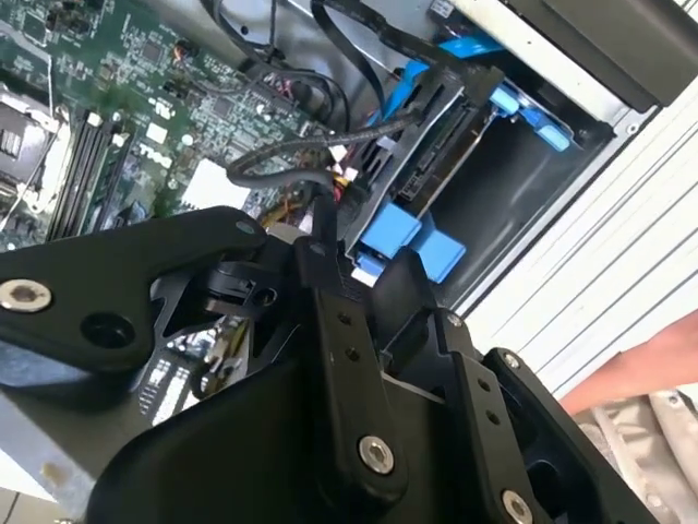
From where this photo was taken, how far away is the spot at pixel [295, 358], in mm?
Approx. 87 mm.
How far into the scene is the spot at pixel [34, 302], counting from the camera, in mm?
Approx. 63 mm.
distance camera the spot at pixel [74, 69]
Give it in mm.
Approx. 313 mm.
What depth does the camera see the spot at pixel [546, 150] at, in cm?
Approx. 24.2 cm.
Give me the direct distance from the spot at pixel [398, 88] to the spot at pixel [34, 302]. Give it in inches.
Approx. 8.6 in.
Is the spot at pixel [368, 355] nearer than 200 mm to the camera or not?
Yes.
